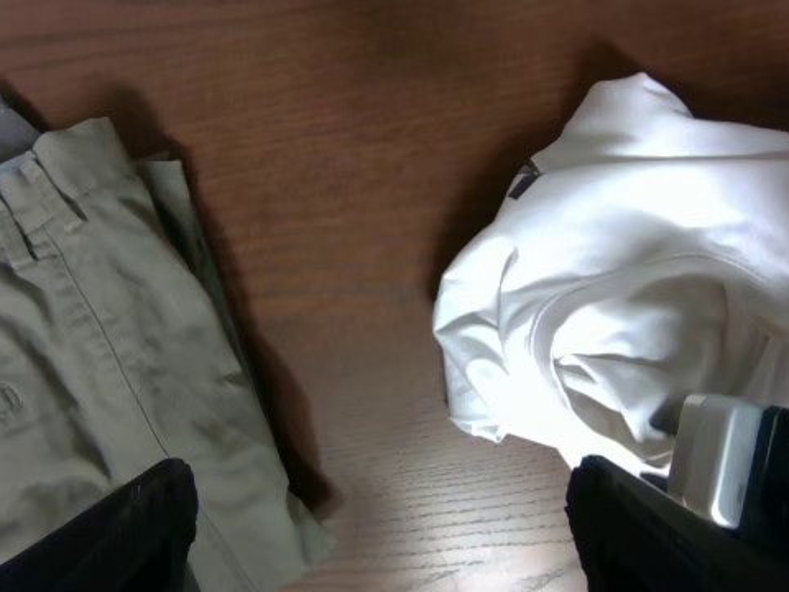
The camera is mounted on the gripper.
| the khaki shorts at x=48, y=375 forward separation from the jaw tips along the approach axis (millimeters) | 153 |
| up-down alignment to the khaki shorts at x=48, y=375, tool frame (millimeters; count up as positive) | -82 |
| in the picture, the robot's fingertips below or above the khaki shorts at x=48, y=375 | below |
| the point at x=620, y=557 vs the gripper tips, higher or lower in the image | lower |
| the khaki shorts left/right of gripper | left |
